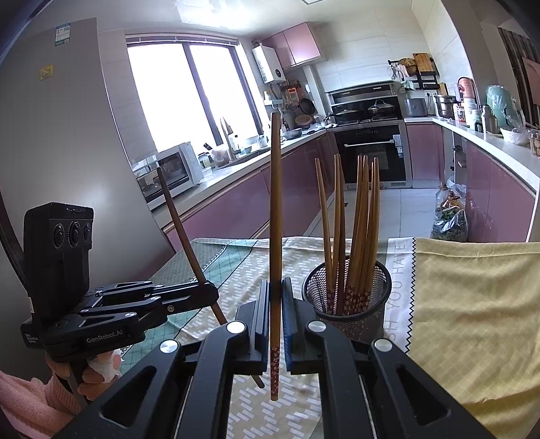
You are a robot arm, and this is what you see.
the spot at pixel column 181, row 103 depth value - 1542 millimetres.
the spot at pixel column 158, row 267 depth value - 660 millimetres.
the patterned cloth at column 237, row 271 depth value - 431 millimetres.
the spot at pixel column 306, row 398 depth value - 167 millimetres.
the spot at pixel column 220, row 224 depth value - 1017 millimetres.
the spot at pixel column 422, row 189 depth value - 1923 millimetres.
